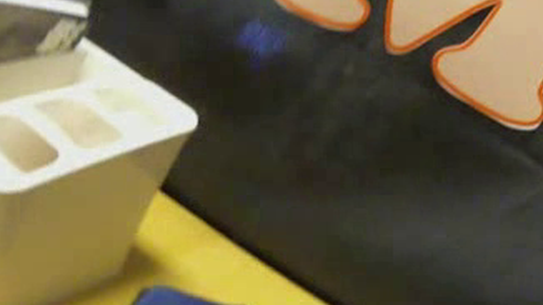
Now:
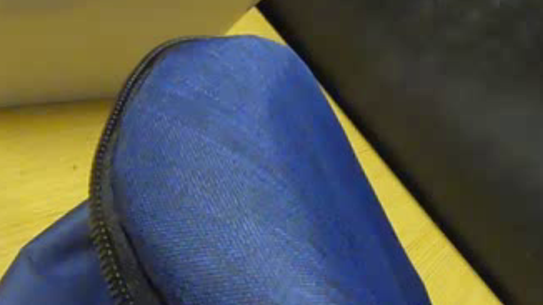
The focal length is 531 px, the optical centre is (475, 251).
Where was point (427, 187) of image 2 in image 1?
[321, 285]
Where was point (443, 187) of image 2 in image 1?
[335, 280]
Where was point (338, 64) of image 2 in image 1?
[226, 214]
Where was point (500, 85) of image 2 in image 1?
[346, 194]
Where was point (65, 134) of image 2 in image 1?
out of view
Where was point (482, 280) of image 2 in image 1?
out of view
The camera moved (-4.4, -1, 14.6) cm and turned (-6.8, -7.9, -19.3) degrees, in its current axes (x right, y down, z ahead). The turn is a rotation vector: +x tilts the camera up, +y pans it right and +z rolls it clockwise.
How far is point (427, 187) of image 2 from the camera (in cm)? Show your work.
Same point in image 1: (321, 285)
Lens distortion: too large to triangulate
Depth by eye ≈ 50.1 cm
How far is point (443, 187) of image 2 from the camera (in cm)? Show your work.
Same point in image 1: (335, 280)
Lens distortion: too large to triangulate
Depth by eye ≈ 49.7 cm
